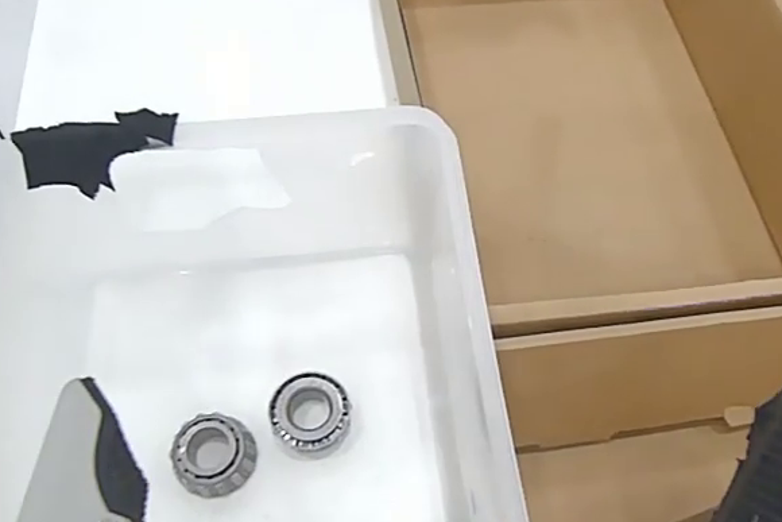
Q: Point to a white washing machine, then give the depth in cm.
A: I can't find the white washing machine in this picture.
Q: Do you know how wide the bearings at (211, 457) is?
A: roughly 3.7 cm
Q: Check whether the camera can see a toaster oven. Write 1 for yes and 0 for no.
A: 0
